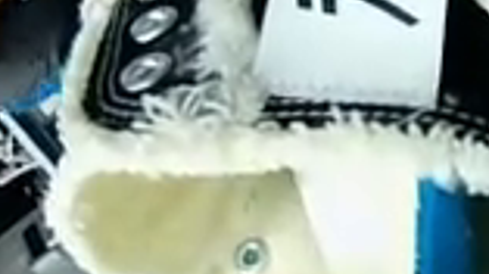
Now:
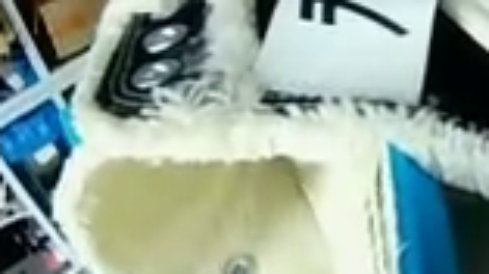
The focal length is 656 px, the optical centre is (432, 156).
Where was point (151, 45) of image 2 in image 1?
[139, 33]
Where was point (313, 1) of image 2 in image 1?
out of view
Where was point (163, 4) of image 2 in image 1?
out of view
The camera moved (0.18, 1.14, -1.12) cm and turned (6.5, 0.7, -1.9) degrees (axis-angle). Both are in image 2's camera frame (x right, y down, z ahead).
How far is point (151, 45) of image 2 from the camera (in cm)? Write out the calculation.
Same point in image 1: (139, 33)
Lens distortion: too large to triangulate
Estimated depth ≈ 14.4 cm
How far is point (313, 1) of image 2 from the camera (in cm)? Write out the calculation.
Same point in image 1: out of view, so can't triangulate
Estimated depth ≈ 13.3 cm
